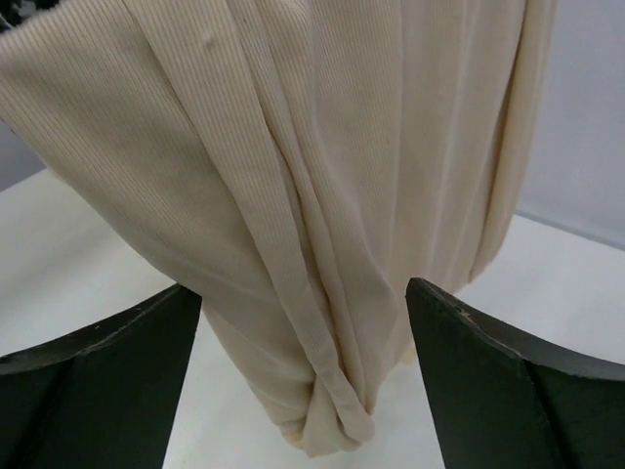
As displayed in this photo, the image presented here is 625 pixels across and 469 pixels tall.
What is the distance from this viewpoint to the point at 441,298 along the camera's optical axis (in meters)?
0.121

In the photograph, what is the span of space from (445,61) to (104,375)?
0.162 meters

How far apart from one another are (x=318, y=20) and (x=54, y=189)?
0.725 m

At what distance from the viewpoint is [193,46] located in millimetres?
87

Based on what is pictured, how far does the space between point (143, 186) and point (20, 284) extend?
1.803ft

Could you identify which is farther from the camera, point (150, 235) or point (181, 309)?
point (181, 309)

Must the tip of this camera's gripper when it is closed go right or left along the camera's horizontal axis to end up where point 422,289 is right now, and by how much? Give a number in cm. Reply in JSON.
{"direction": "right", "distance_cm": 4.3}

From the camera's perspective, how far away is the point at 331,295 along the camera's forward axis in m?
0.140

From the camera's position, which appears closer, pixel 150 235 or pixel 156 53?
pixel 156 53

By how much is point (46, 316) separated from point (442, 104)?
0.521m

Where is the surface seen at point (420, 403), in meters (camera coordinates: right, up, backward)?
(0.106, -0.162, -0.372)

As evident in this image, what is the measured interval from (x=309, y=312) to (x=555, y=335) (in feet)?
1.299

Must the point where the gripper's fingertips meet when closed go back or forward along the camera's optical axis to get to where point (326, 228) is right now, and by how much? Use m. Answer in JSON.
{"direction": "back", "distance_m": 0.024}

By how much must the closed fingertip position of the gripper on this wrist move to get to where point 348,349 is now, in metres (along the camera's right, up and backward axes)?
(0.018, -0.025, -0.007)

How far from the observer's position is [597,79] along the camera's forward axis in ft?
1.420

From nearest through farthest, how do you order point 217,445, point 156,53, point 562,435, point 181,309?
1. point 562,435
2. point 156,53
3. point 181,309
4. point 217,445

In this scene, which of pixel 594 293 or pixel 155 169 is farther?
pixel 594 293

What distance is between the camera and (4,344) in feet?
1.472

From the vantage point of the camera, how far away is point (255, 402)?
1.254ft

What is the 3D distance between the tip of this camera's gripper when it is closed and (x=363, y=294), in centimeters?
2.4

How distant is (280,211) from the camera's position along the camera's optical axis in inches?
4.38

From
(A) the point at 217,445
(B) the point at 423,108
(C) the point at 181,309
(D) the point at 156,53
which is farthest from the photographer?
(A) the point at 217,445

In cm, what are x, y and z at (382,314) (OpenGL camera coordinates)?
(2.9, -3.2, -16.1)

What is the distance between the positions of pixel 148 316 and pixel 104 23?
0.071 meters

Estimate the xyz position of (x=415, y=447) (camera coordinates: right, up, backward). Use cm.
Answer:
(9.4, -19.1, -34.5)

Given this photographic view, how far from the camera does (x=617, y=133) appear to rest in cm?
45.2

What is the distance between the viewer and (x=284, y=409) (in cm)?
19.6
